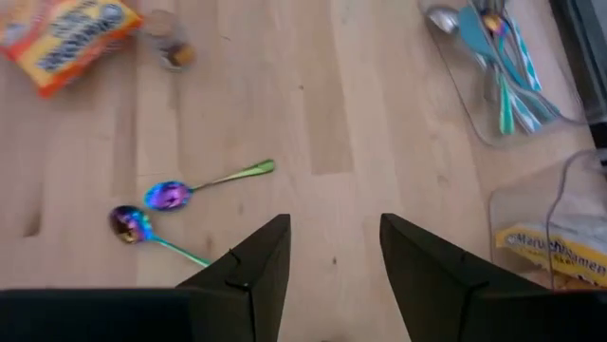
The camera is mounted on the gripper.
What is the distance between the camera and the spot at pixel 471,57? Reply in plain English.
That's 15.0 inches.
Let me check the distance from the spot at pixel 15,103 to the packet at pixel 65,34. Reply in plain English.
Just about 4.1 inches.
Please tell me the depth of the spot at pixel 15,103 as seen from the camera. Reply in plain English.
That's 13.1 inches.
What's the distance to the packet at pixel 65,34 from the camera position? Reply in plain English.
It's about 11.8 inches away.
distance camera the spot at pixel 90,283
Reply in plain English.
Its depth is about 11.7 inches.
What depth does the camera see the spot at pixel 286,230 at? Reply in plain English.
It's roughly 3.6 inches from the lens.
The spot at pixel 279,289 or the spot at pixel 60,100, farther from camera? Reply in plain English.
That would be the spot at pixel 60,100.
